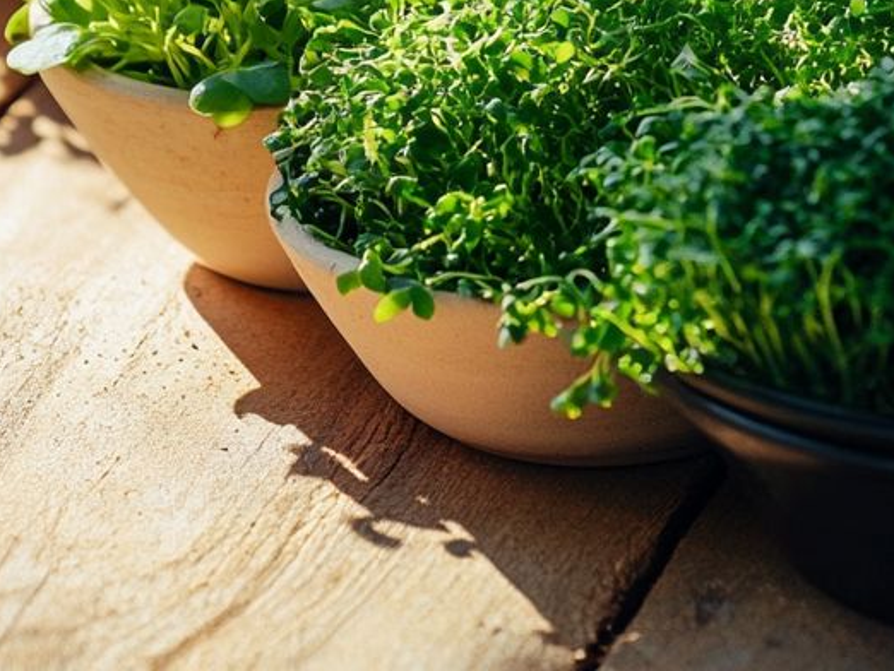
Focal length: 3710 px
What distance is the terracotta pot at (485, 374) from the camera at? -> 69.7 centimeters.
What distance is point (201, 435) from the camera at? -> 73.5 centimeters.
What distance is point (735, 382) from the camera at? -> 63.3 centimeters.
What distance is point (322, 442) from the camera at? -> 73.3 centimeters.
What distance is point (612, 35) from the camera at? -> 68.2 centimeters.
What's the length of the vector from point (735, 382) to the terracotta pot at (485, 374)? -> 7.8 centimeters.
